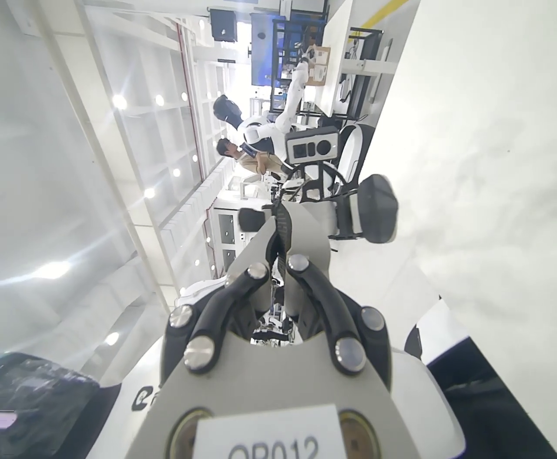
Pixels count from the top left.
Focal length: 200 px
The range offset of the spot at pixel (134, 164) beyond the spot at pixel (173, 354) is 10 ft.
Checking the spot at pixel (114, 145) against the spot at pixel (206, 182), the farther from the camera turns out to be the spot at pixel (206, 182).
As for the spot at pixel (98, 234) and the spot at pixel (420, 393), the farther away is the spot at pixel (98, 234).
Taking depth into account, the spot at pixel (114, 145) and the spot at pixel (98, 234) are 5 ft apart.
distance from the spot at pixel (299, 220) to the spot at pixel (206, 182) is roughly 19 ft
